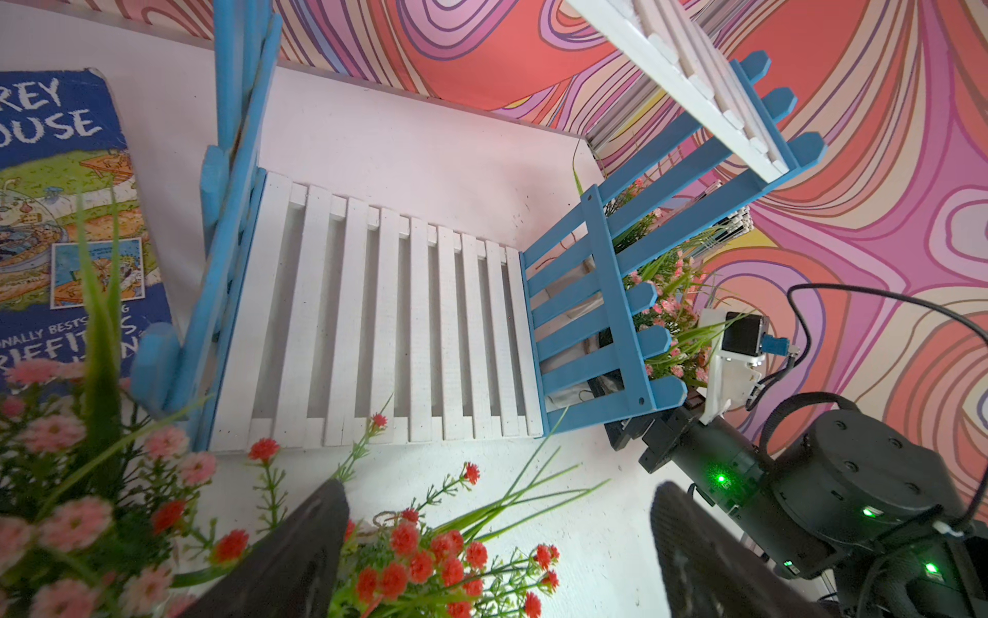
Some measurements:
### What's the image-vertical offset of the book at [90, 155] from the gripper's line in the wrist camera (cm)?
up by 7 centimetres

